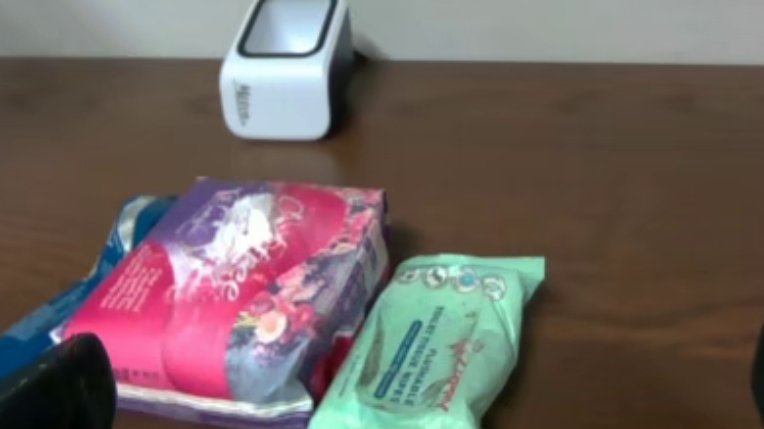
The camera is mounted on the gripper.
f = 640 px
Relative to my fingers, the white box scanner at <292, 55> is on my left.
The forward distance from the fingertips along the gripper's axis to the green packet at <428, 367> is 133 mm.
Relative to the camera, the white box scanner at <292, 55> sits at a depth of 479 mm.
